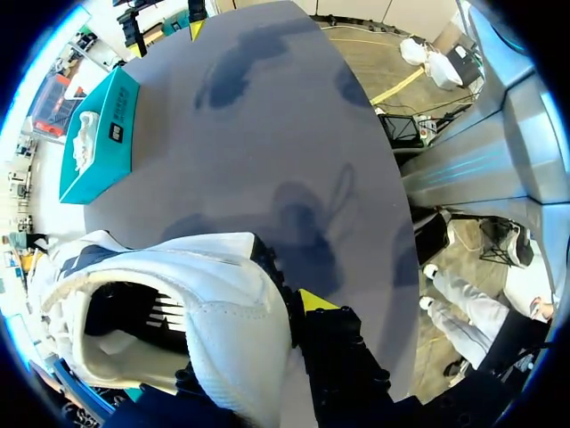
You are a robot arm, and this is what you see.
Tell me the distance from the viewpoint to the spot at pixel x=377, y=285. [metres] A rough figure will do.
0.35 m

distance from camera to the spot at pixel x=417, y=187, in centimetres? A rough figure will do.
63 cm

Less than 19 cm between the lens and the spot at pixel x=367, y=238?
no

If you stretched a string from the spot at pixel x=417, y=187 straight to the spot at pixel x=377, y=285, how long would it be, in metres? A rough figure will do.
0.52 m

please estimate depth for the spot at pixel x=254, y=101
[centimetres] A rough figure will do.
37 cm

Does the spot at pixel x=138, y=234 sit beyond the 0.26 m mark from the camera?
yes

